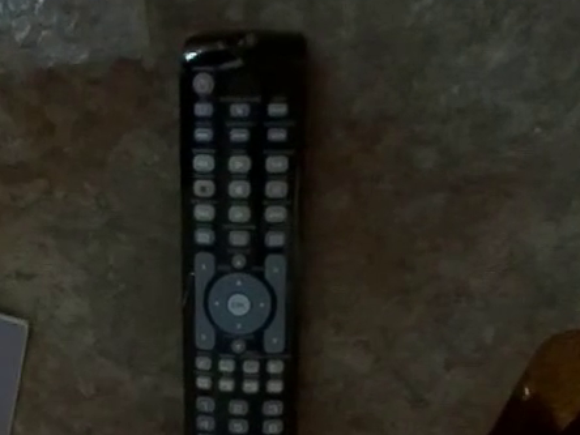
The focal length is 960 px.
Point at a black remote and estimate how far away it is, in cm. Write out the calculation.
Position in the image: (246, 67)
Edge pixels: (186, 278), (295, 278)
Span in the image = 295 - 186 = 109 px
Real span ≈ 4.3 cm
Distance from the camera = focal length × real span / span in the image = 960 × 4.3 / 109 = 37.9 cm
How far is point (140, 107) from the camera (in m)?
0.39
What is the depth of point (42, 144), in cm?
40.6
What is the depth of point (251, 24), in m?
0.37
